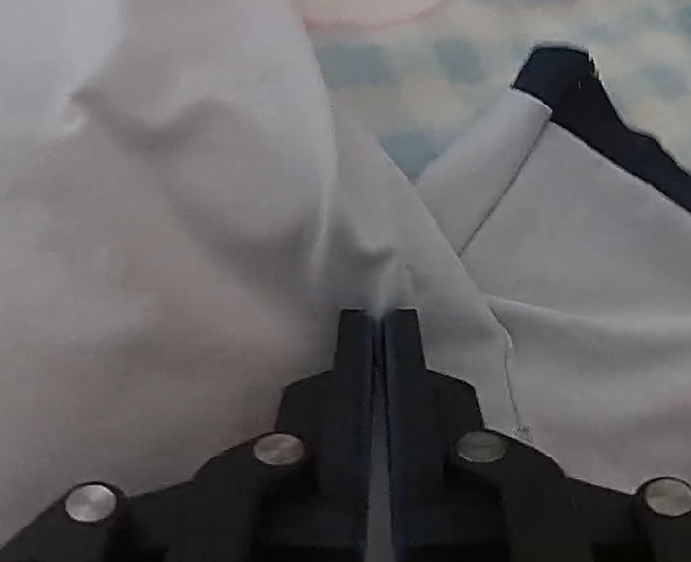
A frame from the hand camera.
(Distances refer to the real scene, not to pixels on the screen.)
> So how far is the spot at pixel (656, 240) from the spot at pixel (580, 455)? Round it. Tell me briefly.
It comes to 2 inches.
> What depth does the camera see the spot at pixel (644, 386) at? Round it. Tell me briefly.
It's about 5 inches away.
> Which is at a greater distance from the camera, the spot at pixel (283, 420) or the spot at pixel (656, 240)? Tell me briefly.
Looks like the spot at pixel (656, 240).
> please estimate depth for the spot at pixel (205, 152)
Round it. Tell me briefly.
I'd estimate 5 inches.
